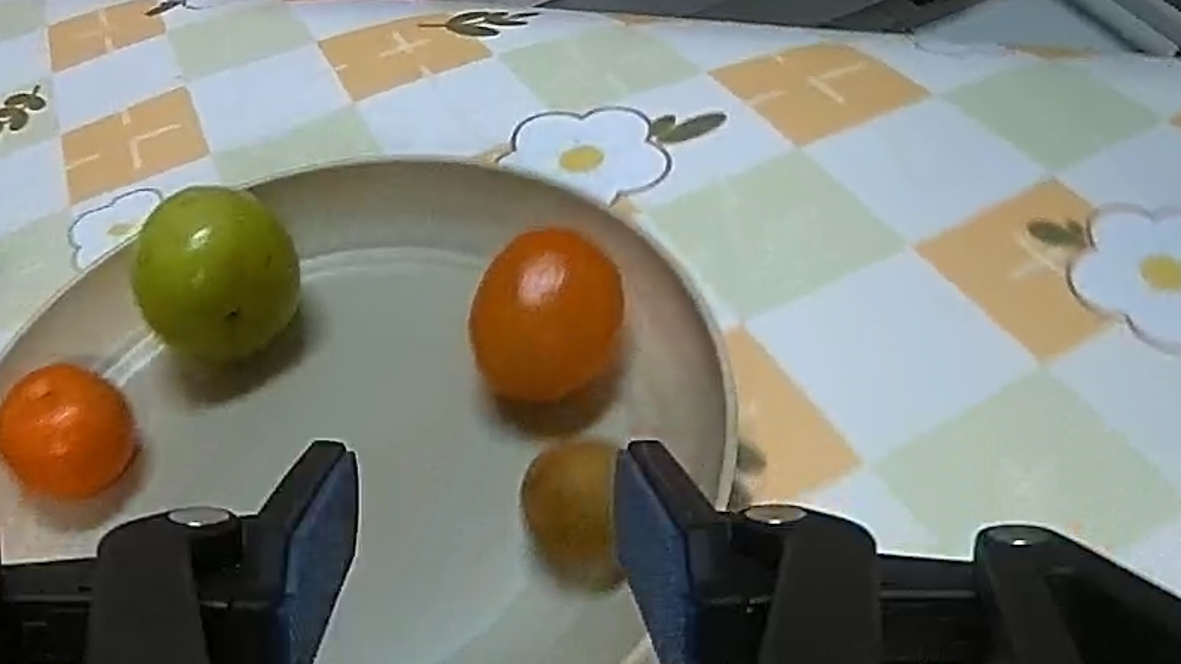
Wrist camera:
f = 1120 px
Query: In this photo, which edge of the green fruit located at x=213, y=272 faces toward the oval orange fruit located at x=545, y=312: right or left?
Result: right
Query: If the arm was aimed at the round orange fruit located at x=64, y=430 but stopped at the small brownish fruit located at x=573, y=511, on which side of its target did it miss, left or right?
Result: right
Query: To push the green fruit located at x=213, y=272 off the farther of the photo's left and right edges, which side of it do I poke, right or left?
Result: left
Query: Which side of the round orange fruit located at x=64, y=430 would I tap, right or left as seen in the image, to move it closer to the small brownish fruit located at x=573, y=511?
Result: left
